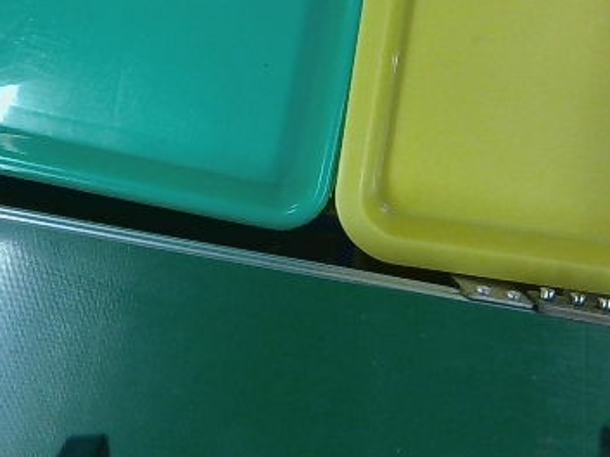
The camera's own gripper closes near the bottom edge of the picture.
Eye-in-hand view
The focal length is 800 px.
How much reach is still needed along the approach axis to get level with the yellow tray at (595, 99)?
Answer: 287 millimetres.
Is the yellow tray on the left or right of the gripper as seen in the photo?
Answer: Right.
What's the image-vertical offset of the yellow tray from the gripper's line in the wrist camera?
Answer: Up: 59 millimetres.
